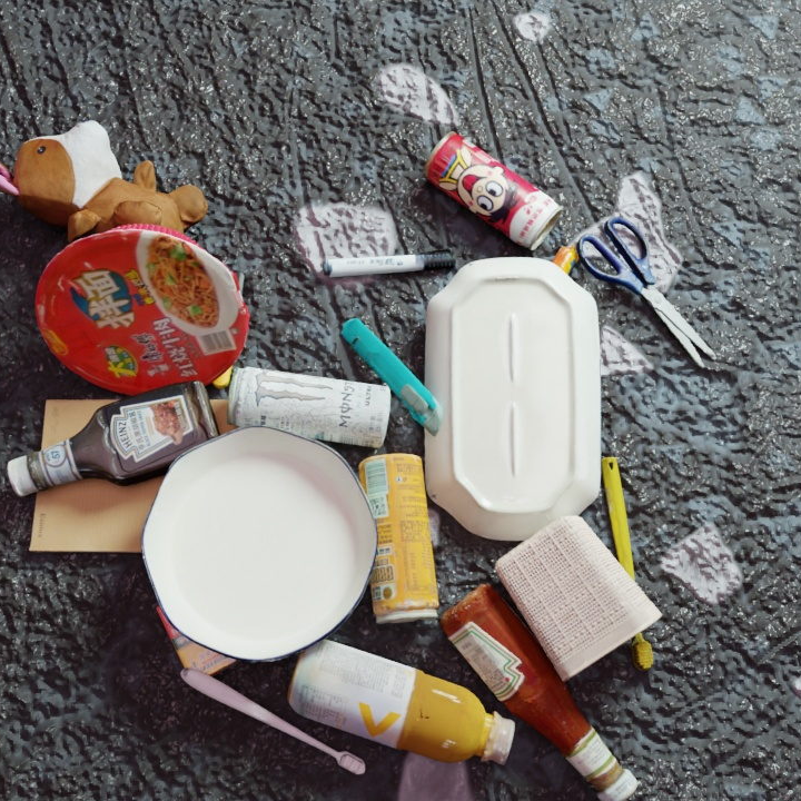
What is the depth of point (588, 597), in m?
0.82
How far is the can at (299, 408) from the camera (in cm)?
94.5
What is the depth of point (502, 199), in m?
0.97
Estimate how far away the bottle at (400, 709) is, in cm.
86.8
